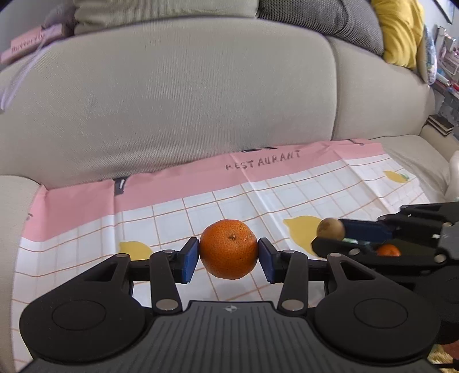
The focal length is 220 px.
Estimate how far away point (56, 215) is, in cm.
29.7
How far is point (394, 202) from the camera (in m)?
0.36
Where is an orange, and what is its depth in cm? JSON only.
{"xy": [228, 246], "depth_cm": 13.4}
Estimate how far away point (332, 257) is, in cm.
9.1
